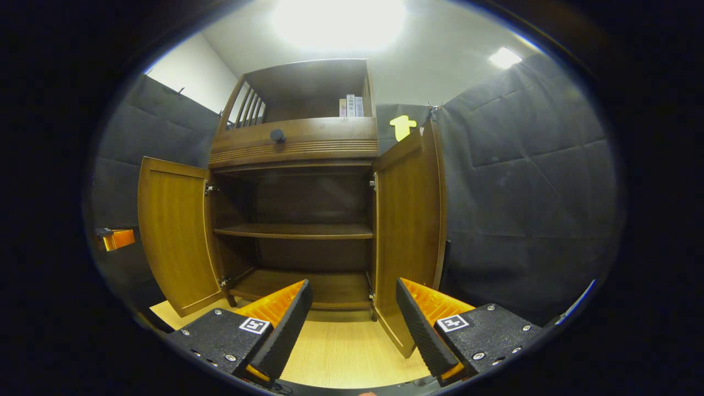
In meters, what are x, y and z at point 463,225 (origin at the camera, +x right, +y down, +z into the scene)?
(0.581, 0.138, 0.789)

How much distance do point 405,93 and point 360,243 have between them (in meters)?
1.452

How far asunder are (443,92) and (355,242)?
161.2cm

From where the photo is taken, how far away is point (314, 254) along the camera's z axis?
2.585ft

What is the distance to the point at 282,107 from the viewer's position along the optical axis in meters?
0.783

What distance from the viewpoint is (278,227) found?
579mm

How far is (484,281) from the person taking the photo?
1.871 ft

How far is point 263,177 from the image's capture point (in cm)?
72.3

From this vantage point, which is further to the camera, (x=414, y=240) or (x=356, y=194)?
(x=356, y=194)

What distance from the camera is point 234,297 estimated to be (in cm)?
52.2

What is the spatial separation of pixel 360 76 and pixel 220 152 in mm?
689

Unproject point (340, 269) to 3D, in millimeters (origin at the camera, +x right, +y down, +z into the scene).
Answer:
(-59, 368, 794)

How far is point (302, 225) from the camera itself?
648mm

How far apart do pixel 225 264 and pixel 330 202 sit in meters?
0.537

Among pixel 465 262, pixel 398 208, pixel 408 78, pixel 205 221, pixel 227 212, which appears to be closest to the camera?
pixel 398 208

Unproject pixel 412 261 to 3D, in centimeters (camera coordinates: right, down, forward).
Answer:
(10.1, 11.5, 27.2)

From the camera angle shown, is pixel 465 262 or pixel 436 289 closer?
pixel 436 289

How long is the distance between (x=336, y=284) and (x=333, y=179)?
0.511 m

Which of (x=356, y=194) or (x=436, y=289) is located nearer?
(x=436, y=289)

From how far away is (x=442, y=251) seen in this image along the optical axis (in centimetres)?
20.0

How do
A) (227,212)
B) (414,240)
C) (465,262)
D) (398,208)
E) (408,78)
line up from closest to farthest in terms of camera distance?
(414,240)
(398,208)
(227,212)
(465,262)
(408,78)

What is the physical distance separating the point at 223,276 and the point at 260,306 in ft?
1.966

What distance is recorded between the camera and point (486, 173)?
0.659 metres
